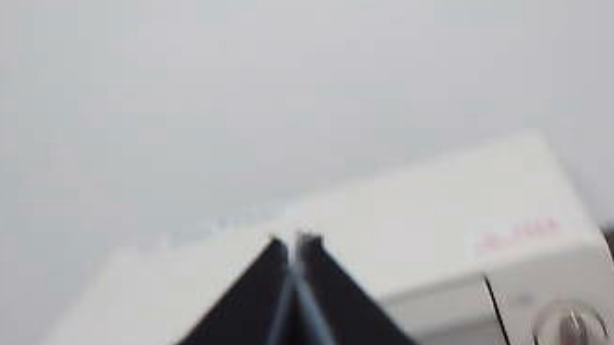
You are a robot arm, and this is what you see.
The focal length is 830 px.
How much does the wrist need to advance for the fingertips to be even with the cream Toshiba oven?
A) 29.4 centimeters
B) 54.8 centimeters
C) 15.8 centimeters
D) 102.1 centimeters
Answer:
A
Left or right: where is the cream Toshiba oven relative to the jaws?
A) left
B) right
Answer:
B
